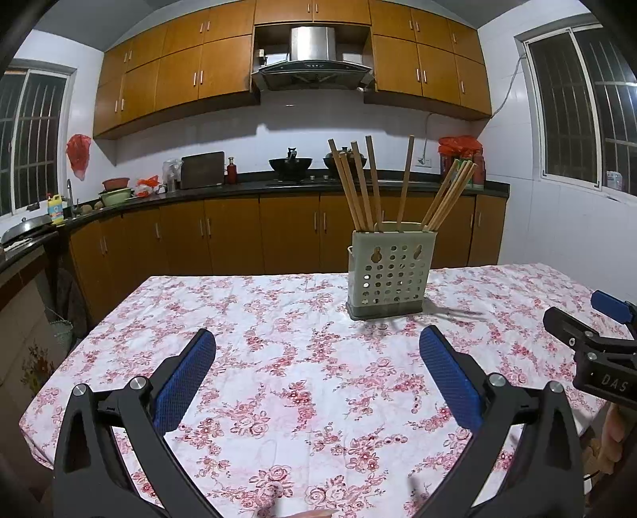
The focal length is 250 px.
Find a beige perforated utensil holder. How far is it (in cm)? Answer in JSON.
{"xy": [390, 263], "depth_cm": 35.9}
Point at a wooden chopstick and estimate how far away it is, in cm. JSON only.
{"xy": [368, 214], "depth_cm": 32.8}
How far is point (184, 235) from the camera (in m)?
1.54
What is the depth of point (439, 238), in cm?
165.0
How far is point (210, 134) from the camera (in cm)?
183.3
